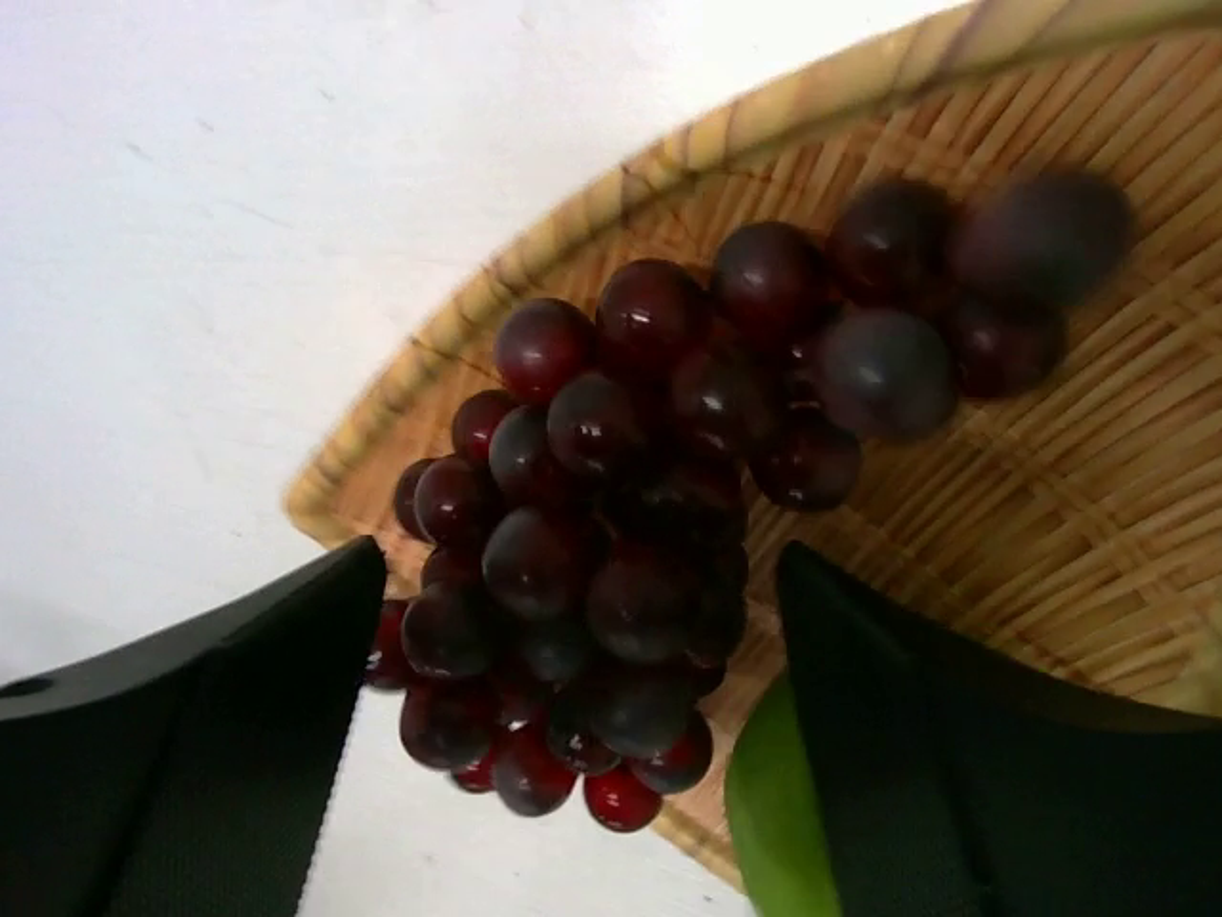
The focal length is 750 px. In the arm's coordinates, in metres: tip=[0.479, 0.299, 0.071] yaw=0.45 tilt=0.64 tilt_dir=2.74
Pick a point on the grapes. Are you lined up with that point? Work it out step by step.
Grapes: pixel (611, 516)
Spot straight below the gripper: (579, 553)
Error right in the picture: about 0.009 m
Error up in the picture: about 0.012 m
Picture right, in the arm's axes = (cos(yaw), sin(yaw)) = (cos(0.45), sin(0.45)) = (0.900, 0.435)
Picture up, in the arm's axes = (-sin(yaw), cos(yaw)) = (-0.435, 0.900)
Move = error right * picture right + error up * picture up = 0.009 * (0.900, 0.435) + 0.012 * (-0.435, 0.900) = (0.003, 0.015) m
Goal = tip + move = (0.479, 0.299) + (0.003, 0.015) = (0.482, 0.314) m
Length of the move = sqrt(0.003^2 + 0.015^2) = 0.015 m
Lined up (within 0.02 m)? 0.015 < 0.02, so yes
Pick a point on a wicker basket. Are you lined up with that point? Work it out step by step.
Wicker basket: pixel (1072, 478)
Spot straight below the gripper: (579, 553)
Error right in the picture: about 0.083 m
Error up in the picture: about 0.019 m
Picture right, in the arm's axes = (cos(yaw), sin(yaw)) = (cos(0.45), sin(0.45)) = (0.900, 0.435)
Picture up, in the arm's axes = (-sin(yaw), cos(yaw)) = (-0.435, 0.900)
Move = error right * picture right + error up * picture up = 0.083 * (0.900, 0.435) + 0.019 * (-0.435, 0.900) = (0.066, 0.053) m
Goal = tip + move = (0.479, 0.299) + (0.066, 0.053) = (0.545, 0.352) m
Length of the move = sqrt(0.066^2 + 0.053^2) = 0.085 m
Lined up (within 0.02 m)? 0.085 >= 0.02, so no
